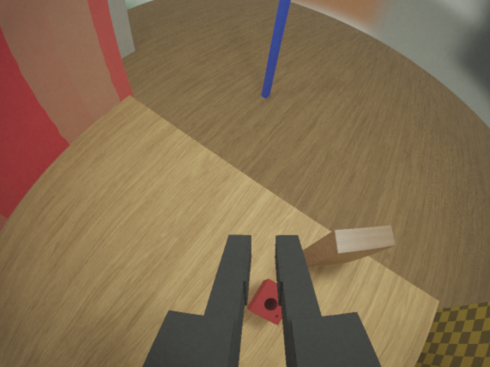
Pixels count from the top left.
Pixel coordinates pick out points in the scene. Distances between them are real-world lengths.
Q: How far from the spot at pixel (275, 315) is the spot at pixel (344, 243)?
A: 0.161 m
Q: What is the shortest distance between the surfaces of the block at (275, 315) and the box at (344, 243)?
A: 0.061 m
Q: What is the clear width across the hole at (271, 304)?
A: 0.022 m
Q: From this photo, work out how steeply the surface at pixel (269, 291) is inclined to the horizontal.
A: 0 degrees
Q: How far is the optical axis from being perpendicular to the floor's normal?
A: 62 degrees
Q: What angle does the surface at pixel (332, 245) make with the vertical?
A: 1 degree
